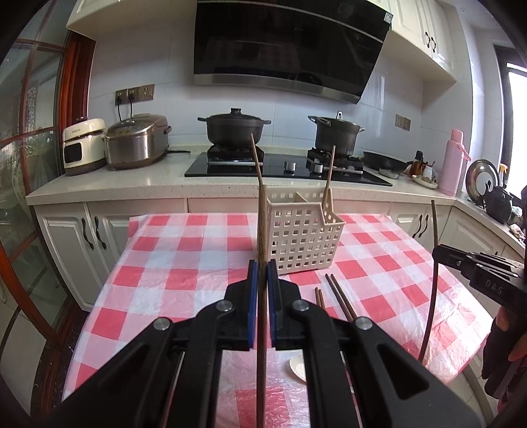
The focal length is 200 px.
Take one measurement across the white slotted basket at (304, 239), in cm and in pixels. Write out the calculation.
Physical span: about 15.8 cm
Opposite edges: (305, 188), (306, 270)
Span in pixels = sqrt((306 - 305)^2 + (270 - 188)^2) = 82 px
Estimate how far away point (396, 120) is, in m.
1.125
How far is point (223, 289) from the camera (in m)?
0.330
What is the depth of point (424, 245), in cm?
88.9
